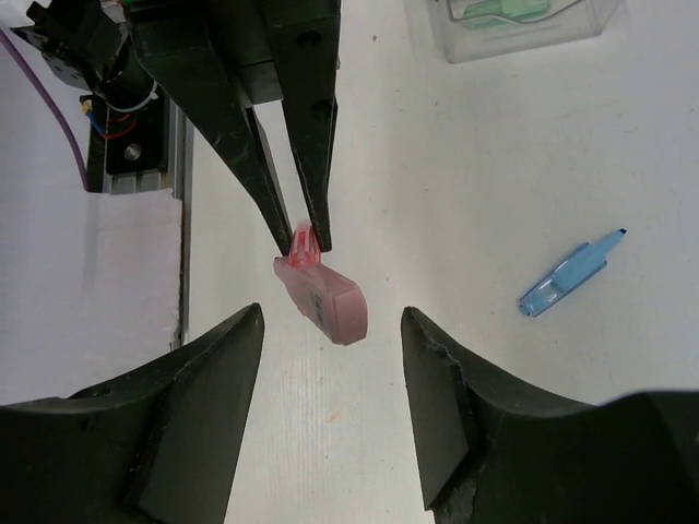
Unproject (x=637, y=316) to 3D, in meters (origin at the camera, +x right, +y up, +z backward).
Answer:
(0.249, -0.041, -0.367)

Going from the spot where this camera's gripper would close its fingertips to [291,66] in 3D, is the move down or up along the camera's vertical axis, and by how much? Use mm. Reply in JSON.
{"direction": "up", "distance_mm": 82}

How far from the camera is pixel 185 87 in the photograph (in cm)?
13.5

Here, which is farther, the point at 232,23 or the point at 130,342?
the point at 130,342

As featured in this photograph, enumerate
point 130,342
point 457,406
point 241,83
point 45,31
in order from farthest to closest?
point 130,342 → point 45,31 → point 241,83 → point 457,406

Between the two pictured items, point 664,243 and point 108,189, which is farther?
point 108,189

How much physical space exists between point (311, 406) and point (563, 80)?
401 mm

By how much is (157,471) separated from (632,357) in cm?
40.2

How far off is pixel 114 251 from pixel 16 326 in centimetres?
13.5

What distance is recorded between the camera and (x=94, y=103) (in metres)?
0.47

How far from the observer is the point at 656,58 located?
412 millimetres

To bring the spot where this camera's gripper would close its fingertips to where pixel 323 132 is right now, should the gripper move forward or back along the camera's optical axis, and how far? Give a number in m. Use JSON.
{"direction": "forward", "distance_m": 0.019}

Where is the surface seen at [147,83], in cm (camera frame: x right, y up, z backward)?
(-21.9, 20.1, -46.0)

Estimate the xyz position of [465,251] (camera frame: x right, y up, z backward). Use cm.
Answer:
(10.9, 1.6, -40.1)

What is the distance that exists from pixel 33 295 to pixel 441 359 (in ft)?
1.71

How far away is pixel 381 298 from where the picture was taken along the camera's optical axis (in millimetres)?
404

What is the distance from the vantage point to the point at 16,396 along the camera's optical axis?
0.44 meters

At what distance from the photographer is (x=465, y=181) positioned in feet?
1.36

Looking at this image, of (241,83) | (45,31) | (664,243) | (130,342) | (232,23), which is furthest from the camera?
(130,342)

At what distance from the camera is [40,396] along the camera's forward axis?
43.6 centimetres

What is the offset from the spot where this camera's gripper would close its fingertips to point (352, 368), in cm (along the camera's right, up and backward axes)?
(0.8, -7.6, -24.5)

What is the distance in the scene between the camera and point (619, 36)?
422 millimetres

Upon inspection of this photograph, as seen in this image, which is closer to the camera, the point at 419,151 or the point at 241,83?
the point at 241,83

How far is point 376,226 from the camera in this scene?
41.9 centimetres

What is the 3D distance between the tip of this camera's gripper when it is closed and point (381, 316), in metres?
0.26

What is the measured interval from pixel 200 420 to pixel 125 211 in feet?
1.46

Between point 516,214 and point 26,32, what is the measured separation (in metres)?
0.46
